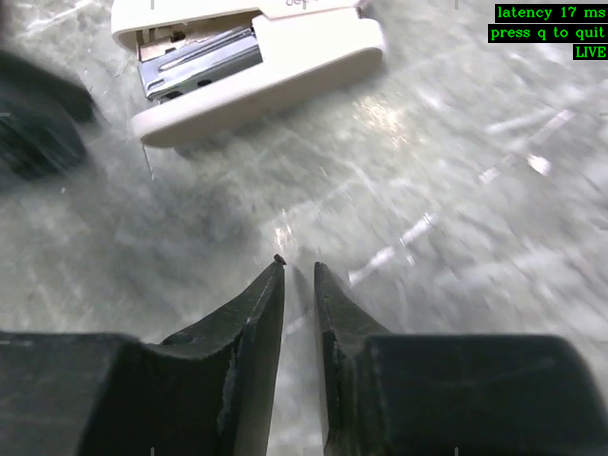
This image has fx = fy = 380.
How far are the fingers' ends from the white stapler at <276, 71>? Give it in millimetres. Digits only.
76
